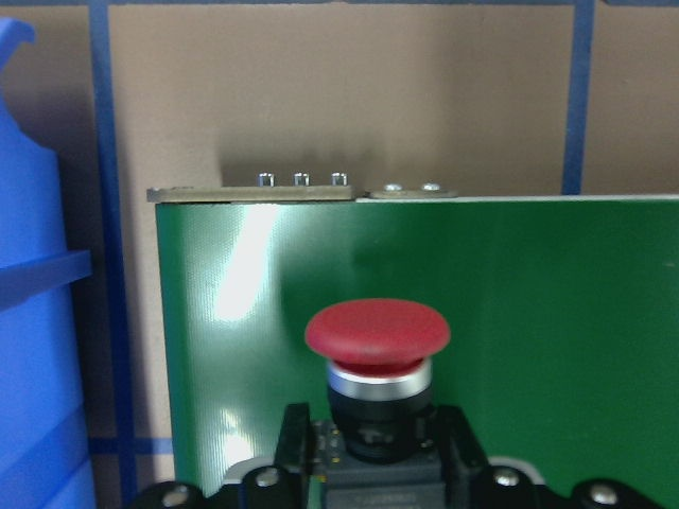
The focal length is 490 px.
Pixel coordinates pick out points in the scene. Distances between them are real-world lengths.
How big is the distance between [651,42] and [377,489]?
0.25m

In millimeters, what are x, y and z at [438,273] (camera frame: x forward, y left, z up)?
(191, -37, -6)

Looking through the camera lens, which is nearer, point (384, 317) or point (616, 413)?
point (384, 317)

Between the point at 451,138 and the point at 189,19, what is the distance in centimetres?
14.3

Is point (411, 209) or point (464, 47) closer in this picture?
point (411, 209)

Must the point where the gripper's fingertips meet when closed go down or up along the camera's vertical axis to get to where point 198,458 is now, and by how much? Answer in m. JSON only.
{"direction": "down", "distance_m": 0.026}

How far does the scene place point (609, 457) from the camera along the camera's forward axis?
20.2cm

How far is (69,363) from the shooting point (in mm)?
255

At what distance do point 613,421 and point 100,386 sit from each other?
0.839 feet

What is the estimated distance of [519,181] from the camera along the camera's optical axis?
9.93 inches

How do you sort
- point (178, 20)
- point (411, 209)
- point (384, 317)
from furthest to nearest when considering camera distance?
1. point (178, 20)
2. point (411, 209)
3. point (384, 317)

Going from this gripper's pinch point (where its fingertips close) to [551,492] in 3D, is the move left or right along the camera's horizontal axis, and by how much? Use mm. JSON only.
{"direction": "right", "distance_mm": 32}

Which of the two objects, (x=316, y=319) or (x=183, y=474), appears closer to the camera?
(x=316, y=319)

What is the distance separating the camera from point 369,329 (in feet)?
0.45

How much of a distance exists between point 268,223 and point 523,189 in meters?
0.14

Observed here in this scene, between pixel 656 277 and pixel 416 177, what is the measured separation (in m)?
0.12

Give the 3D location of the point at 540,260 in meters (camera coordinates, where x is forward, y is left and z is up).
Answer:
(0.190, -0.077, -0.001)

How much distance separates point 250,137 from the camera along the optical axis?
0.822 feet

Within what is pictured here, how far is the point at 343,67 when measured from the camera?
0.24 metres

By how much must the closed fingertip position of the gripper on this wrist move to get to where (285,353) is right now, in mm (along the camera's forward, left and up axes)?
(37, 35, 19)

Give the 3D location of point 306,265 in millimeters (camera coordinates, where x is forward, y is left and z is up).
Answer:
(191, 14, -4)

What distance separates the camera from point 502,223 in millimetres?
188

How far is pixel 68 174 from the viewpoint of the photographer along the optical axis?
25.4 centimetres

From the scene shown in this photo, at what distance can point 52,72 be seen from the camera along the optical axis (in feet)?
0.81

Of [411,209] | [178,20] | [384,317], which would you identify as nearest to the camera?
[384,317]

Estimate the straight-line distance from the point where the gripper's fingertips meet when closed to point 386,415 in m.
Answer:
0.03

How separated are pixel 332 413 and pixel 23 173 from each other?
0.18 m
